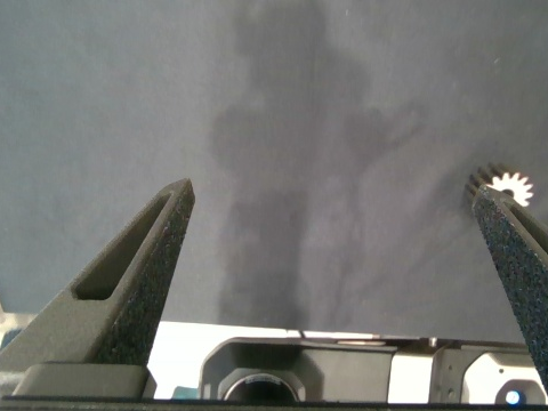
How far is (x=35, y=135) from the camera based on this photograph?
0.989ft

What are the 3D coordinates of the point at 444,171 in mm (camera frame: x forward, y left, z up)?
(297, -142, 28)

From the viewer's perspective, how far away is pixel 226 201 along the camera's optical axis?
1.049 feet

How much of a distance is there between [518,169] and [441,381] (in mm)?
326

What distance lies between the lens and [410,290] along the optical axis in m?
0.35

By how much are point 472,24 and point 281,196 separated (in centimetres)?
19.1

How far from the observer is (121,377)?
2.46 inches

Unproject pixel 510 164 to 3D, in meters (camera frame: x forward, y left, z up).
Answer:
(0.291, -0.196, 0.034)

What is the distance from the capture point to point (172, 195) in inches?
4.54

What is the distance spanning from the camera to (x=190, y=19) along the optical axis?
257 mm

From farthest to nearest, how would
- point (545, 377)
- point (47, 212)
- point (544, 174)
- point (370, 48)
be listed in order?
point (47, 212), point (544, 174), point (370, 48), point (545, 377)

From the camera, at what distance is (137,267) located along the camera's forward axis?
0.09 metres

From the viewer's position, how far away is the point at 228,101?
28.1cm

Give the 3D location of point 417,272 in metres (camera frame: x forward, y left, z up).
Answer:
(0.343, -0.137, -0.064)

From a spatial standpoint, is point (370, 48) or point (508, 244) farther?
point (370, 48)

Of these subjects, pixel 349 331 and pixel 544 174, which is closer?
pixel 544 174

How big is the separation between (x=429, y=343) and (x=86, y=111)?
0.45m

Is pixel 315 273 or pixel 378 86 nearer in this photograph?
pixel 378 86

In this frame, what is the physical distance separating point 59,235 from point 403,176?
30.4cm

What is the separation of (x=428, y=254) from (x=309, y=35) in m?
0.22

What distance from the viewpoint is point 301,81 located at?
271 mm

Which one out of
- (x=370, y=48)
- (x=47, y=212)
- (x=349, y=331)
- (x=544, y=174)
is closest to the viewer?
(x=370, y=48)

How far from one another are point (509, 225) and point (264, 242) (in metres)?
0.25
